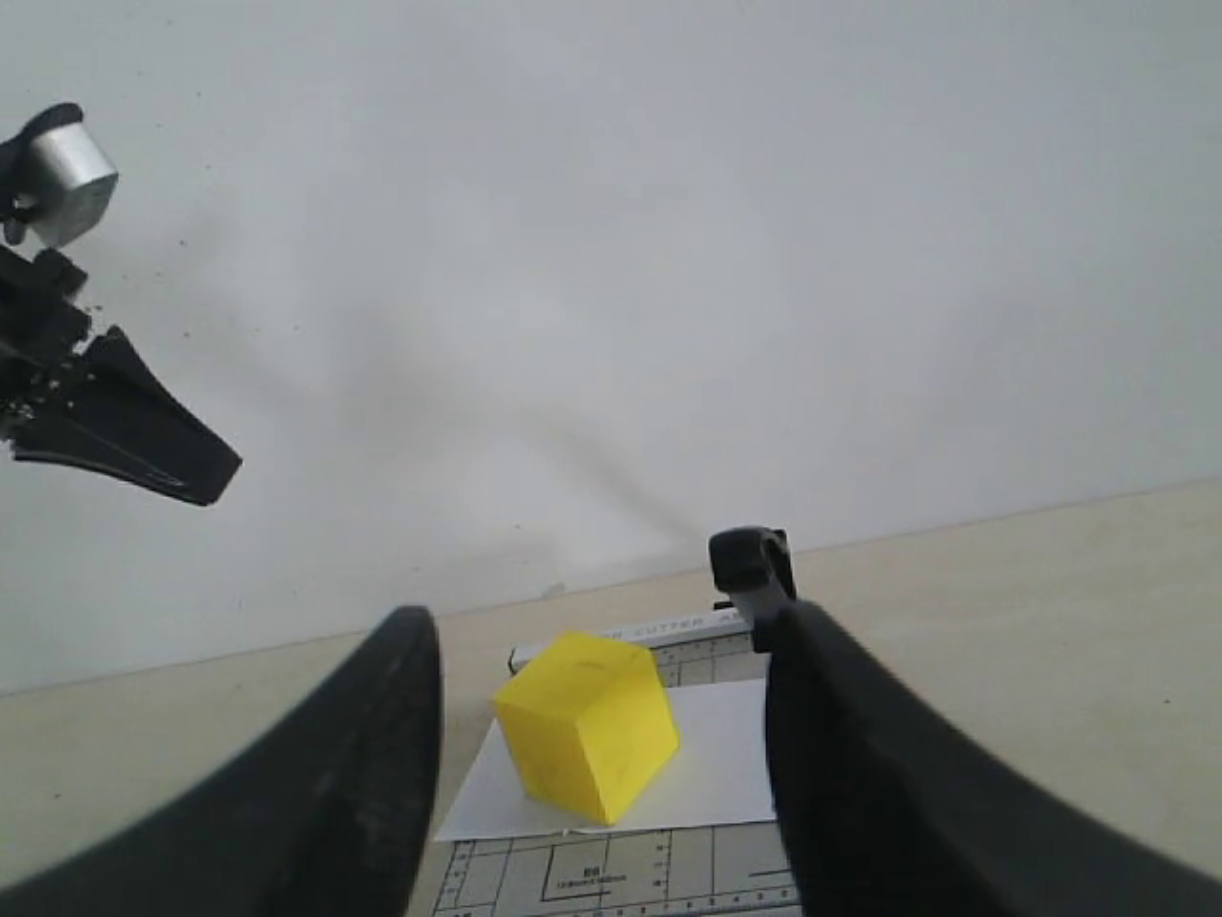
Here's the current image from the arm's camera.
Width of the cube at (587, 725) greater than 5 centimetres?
yep
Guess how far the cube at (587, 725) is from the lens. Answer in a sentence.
The cube at (587, 725) sits 44.4 centimetres from the camera.
